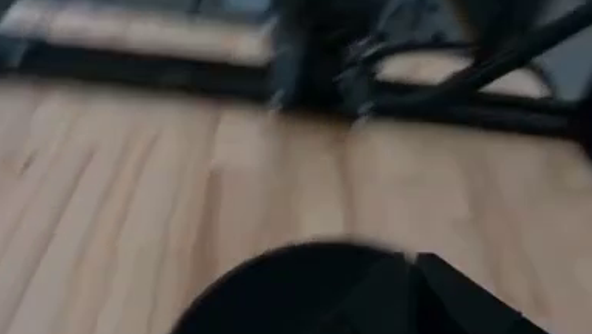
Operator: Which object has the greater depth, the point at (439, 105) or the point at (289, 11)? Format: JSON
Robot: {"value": "point at (439, 105)"}
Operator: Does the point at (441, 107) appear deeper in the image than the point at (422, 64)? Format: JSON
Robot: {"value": false}
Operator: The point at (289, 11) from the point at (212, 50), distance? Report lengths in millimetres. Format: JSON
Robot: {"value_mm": 197}
